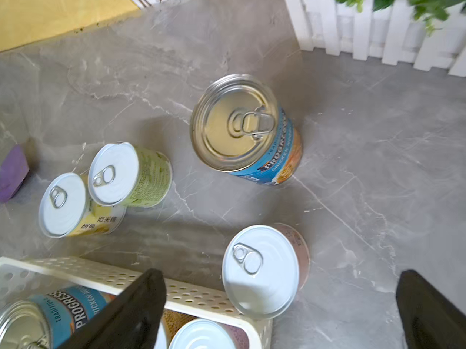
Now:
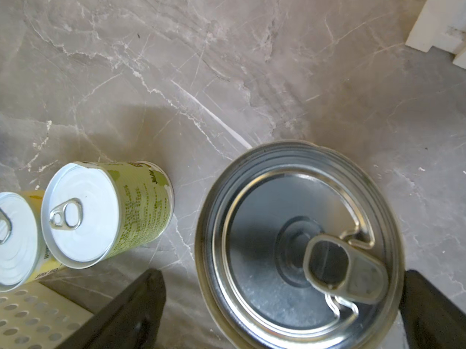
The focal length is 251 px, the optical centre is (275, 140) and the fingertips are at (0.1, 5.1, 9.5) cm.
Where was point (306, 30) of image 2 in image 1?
[246, 53]
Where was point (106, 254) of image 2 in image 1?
[129, 193]
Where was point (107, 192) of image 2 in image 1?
[131, 155]
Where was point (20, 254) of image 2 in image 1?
[72, 211]
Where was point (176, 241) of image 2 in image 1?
[175, 198]
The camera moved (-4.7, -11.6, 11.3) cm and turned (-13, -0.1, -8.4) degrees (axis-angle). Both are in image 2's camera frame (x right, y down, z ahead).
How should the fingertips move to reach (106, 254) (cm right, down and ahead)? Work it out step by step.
Same point in image 1: (129, 193)
Lens distortion: small
Corrected for the turn = (129, 193) rotated by (13, 0.1, 8.4) degrees = (129, 114)
Disparity in y = 114 - 254 = -140 px
Pixels from centre = 114 - 140 = -26 px
Depth = (focal length · move down - pixels from centre · move ahead) / disparity = (251 · (-11.6) - (-26) · 11.3) / (-140) = (-2911.6 - (-293.8)) / (-140) = -2617.8 / (-140) = 18.7 cm
Right of the camera ≈ -12.8 cm
Down from the camera ≈ 8.0 cm
Offset = (right, down, depth) - fingertips = (-12.8, 8.0, 18.7) - (0.1, 5.1, 9.5) = (-12.9, 2.9, 9.2) cm
Between the fingers? no
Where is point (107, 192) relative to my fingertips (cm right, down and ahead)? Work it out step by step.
Same point in image 1: (131, 155)
Lens distortion: small
Corrected for the turn = (131, 155) rotated by (13, 0.1, 8.4) degrees = (132, 76)
Disparity in y = 76 - 192 = -116 px
Pixels from centre = 76 - 140 = -64 px
Depth = (focal length · move down - pixels from centre · move ahead) / disparity = (251 · (-11.6) - (-64) · 11.3) / (-116) = (-2911.6 - (-723.2)) / (-116) = -2188.4 / (-116) = 18.9 cm
Right of the camera ≈ -12.7 cm
Down from the camera ≈ 3.6 cm
Offset = (right, down, depth) - fingertips = (-12.7, 3.6, 18.9) - (0.1, 5.1, 9.5) = (-12.8, -1.5, 9.4) cm
Between the fingers? no
